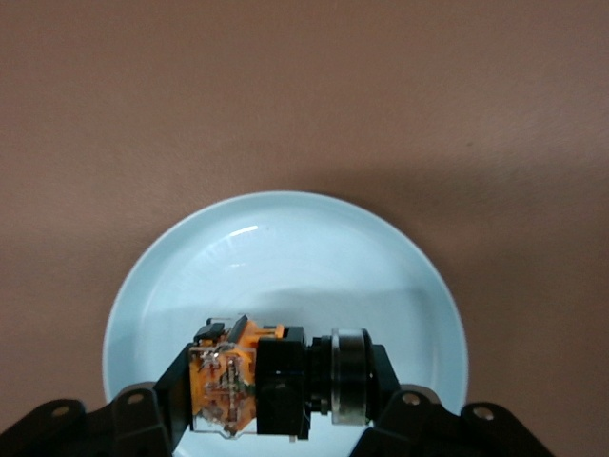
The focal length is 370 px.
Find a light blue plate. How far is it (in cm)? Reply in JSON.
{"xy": [309, 261], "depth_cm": 19.5}
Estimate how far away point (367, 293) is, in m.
0.196
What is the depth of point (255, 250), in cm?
19.3
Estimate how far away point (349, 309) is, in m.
0.198
